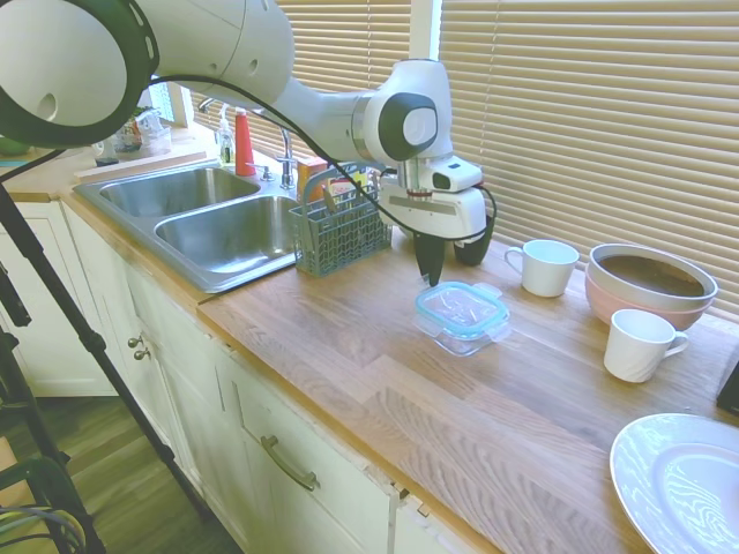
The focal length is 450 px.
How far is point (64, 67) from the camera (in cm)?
25.2
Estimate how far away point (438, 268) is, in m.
0.754
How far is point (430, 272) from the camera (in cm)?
75.7
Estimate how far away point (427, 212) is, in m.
0.700
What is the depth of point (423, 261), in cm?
76.0
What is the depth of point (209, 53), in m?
0.367
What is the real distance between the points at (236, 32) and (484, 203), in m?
0.408
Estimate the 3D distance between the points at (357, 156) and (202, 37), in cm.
28.3
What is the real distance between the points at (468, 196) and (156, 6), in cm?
43.4
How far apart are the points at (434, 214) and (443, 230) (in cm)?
2.9
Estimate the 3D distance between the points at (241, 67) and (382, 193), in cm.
40.1
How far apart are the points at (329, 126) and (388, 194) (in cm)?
18.2
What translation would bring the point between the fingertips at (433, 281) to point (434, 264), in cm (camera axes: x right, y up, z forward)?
-0.3, 2.7, -3.2
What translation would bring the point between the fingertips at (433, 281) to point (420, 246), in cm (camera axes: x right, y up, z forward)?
-2.5, 5.8, -2.4
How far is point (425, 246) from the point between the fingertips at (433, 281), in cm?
6.9
